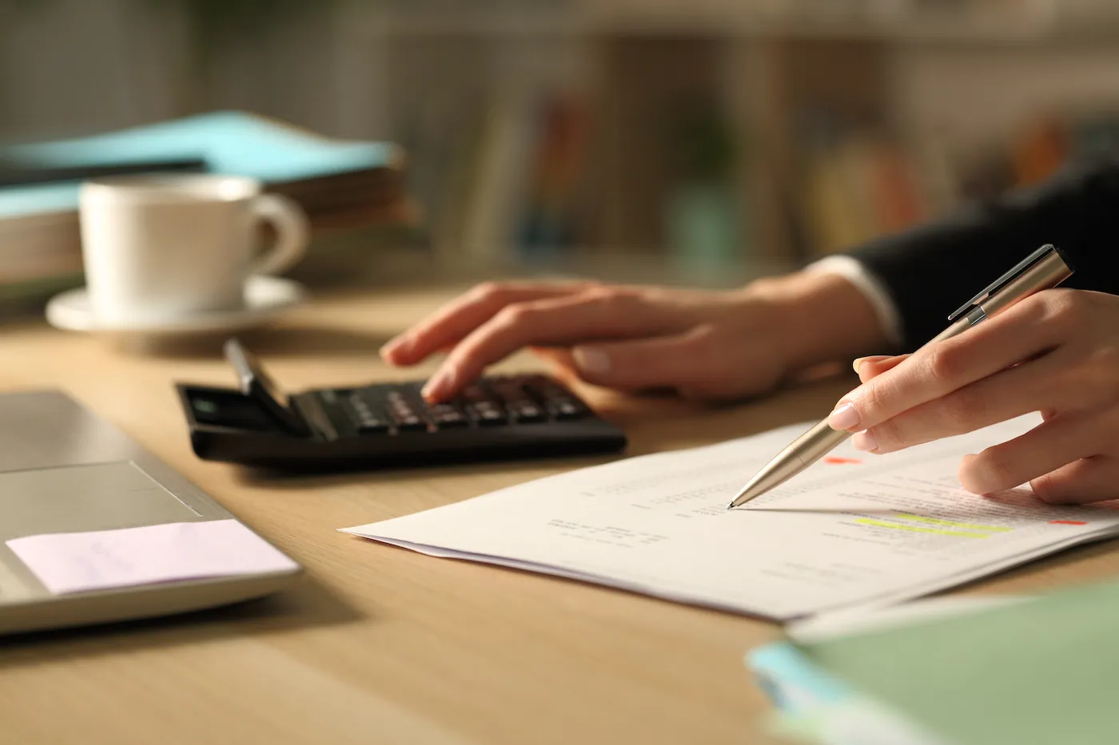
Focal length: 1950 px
> How long is the white coffee cup in reality?
That's around 11.3 cm.
> How long is the pen clip in reality?
That's around 4.3 cm.
> How long is the white saucer in reality?
That's around 13.0 cm.
> How long is the silver pen in reality?
That's around 13.9 cm.
